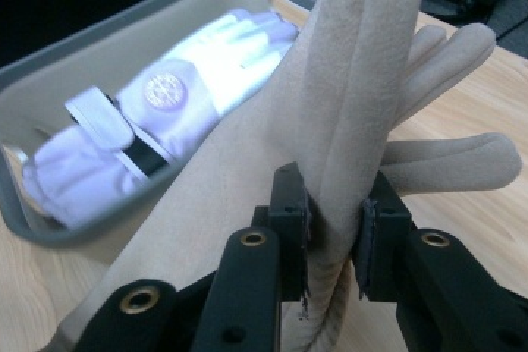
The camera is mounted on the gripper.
Input: If an editor dragged the two together until they overlapped, respecting occlusion by depth, which of the round badge or the beige glove would stay fully visible?
Output: The beige glove
Input: Pulled directly away from the camera, would the beige glove lead the way ahead of the round badge?
Output: No
Input: With left and right reversed by mistake, which of the round badge or the beige glove would be picked as 'the one on the right'?
Output: The round badge
Input: If you cut the photo vertically between the round badge and the beige glove, would the beige glove be on the right-hand piece?
Output: Yes
